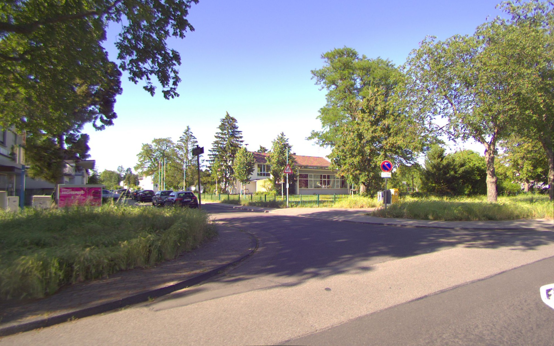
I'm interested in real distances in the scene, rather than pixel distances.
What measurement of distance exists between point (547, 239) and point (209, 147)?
62.8 metres

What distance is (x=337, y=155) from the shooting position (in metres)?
23.3

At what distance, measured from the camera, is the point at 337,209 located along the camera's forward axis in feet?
58.2

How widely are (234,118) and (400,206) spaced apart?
5718 cm

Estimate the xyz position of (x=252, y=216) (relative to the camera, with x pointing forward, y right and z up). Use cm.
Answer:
(1446, -136, -203)

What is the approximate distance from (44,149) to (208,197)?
62.5 ft

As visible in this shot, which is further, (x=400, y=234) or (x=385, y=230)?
(x=385, y=230)

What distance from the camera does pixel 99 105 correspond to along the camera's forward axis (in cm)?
1759

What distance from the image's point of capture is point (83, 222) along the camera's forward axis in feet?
24.6

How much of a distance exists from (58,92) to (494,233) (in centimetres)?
1491

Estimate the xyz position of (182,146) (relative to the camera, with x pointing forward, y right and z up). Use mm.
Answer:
(61381, -20794, 5840)

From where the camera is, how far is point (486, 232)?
30.0ft

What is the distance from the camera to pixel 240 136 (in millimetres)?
67900

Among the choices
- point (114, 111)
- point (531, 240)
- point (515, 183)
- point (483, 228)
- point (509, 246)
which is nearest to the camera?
point (509, 246)

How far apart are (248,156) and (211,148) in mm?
33043

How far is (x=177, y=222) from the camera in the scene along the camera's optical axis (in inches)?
266

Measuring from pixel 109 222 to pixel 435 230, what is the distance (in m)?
10.2

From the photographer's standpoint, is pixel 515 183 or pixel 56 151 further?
pixel 515 183

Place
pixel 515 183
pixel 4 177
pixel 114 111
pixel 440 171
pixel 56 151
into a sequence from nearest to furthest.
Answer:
pixel 56 151
pixel 114 111
pixel 4 177
pixel 440 171
pixel 515 183

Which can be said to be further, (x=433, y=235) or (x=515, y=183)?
(x=515, y=183)

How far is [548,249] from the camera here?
664 cm

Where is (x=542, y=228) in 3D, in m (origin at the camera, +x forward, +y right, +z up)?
(9.95, 9.22, -1.81)

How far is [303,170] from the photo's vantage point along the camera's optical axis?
47.1m
